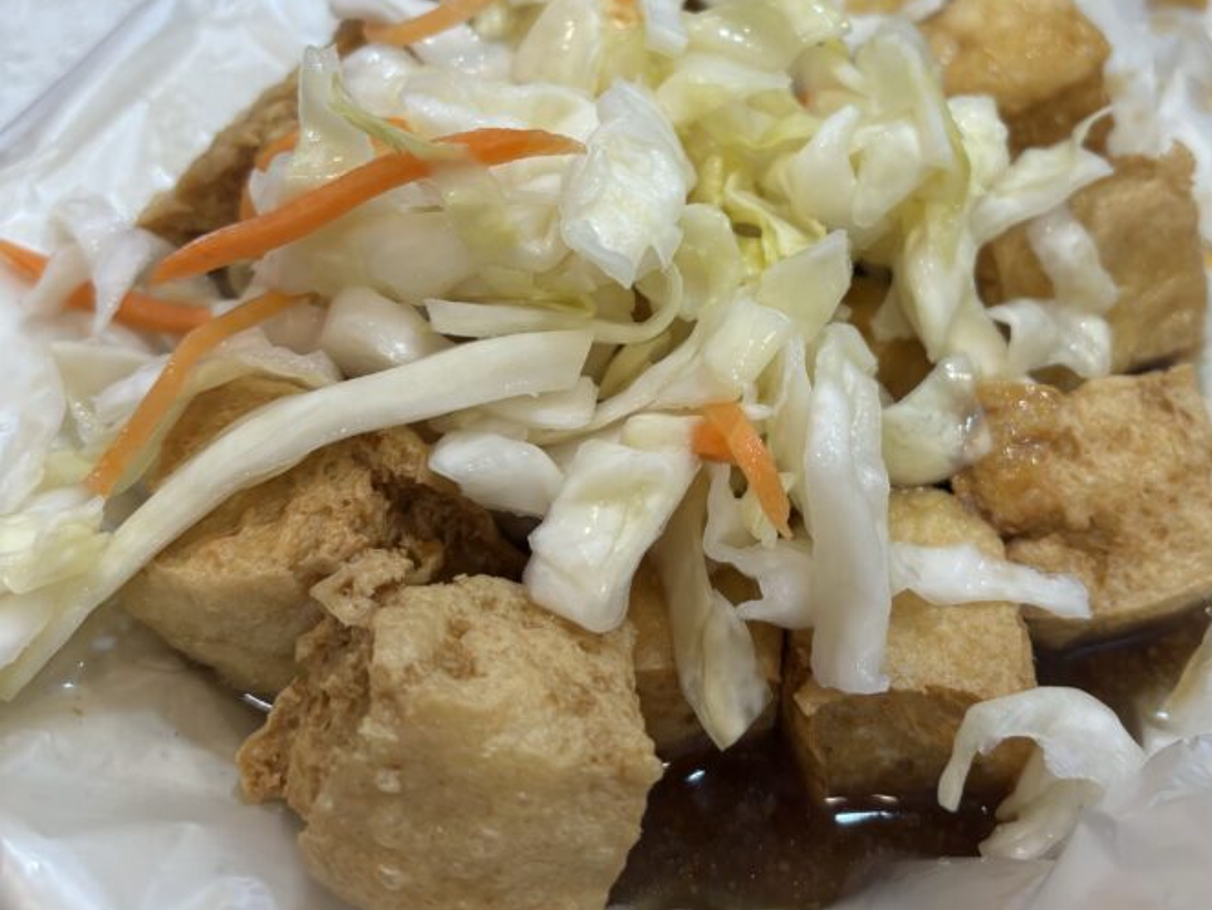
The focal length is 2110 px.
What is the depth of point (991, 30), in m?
0.29
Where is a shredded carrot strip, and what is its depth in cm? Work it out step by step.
Pixel: (346, 196)
Edge pixels: (152, 271), (568, 136)
Size in pixels = √((568 - 152)² + (271 - 136)²) = 437 px
Real size ≈ 4.9 cm
Distance from the camera = focal length · real size / size in pixels = 2110 · 4.9 / 437 = 23.7 cm
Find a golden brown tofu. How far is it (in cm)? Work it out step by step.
Pixel: (462, 768)
Edge pixels: (304, 645), (608, 885)
Size in pixels = √((608 - 304)² + (885 - 645)²) = 387 px
Real size ≈ 3.8 cm
Distance from the camera = focal length · real size / size in pixels = 2110 · 3.8 / 387 = 20.7 cm
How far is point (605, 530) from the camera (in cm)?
22.7
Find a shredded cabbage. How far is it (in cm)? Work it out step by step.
Pixel: (848, 515)
Edge pixels: (841, 325), (852, 691)
Size in pixels = √((852 - 841)² + (691 - 325)²) = 366 px
Real size ≈ 4.0 cm
Distance from the camera = focal length · real size / size in pixels = 2110 · 4.0 / 366 = 23.1 cm
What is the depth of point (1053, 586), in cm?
24.4
